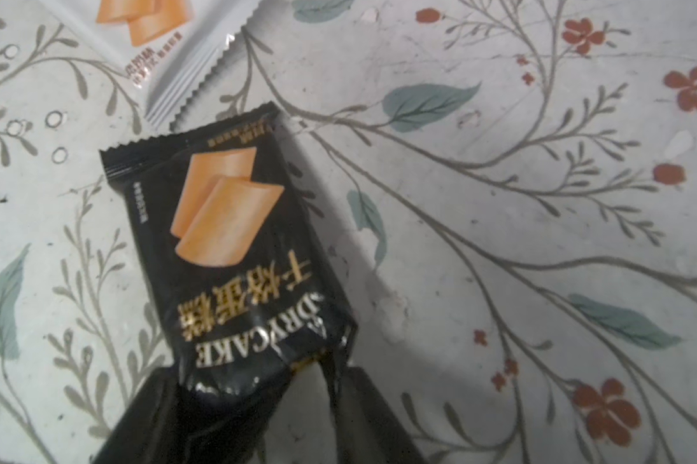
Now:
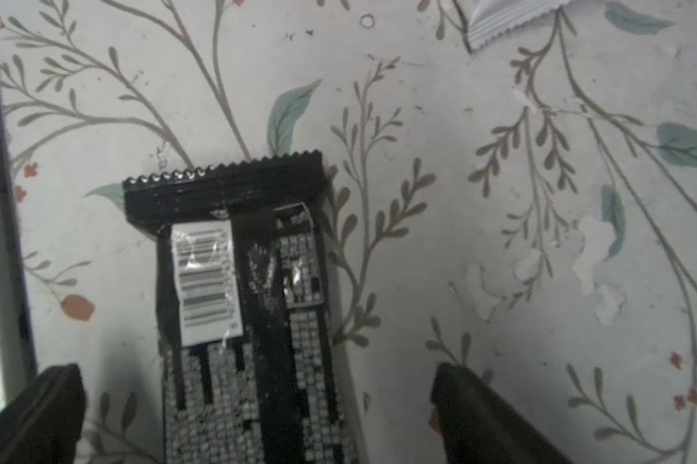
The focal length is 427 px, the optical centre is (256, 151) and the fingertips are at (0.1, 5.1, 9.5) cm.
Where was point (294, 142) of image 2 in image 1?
[19, 327]
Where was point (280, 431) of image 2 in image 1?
out of view
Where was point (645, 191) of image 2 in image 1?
[392, 175]
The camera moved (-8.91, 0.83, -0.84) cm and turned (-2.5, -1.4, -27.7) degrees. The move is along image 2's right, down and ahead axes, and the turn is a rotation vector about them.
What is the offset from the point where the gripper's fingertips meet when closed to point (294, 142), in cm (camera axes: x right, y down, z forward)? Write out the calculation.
In image 1: (19, 327)
Lens distortion: small
Without the rotation = (19, 327) rotated by (2.5, 1.4, 27.7) degrees = (-14, 180)
Shift in x = -14 - 294 = -308 px
Pixels from centre = -14 - 256 = -270 px
Depth = (focal length * move right - pixels from centre * move ahead) / shift = (427 * (-8.91) - (-270) * (-0.84)) / (-308) = (-3804.57 - 226.8) / (-308) = -4031.37 / (-308) = 13.1 cm
Right of the camera = (x - centre x) * depth / focal length = (294 - 256) * 13.1 / 427 = 1.2 cm
Down from the camera = (y - centre y) * depth / focal length = (142 - 151) * 13.1 / 427 = -0.3 cm
Offset = (right, down, depth) - fingertips = (1.2, -0.3, 13.1) - (0.1, 5.1, 9.5) = (1.1, -5.4, 3.6) cm
Between the fingers? no
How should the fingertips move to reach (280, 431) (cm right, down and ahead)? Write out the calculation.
In image 1: out of view, so can't triangulate
Depth by eye: about 10.3 cm
Right of the camera: about 0.6 cm
Down from the camera: about 6.3 cm
Offset = (right, down, depth) - fingertips = (0.6, 6.3, 10.3) - (0.1, 5.1, 9.5) = (0.5, 1.2, 0.8) cm
Between the fingers? maybe
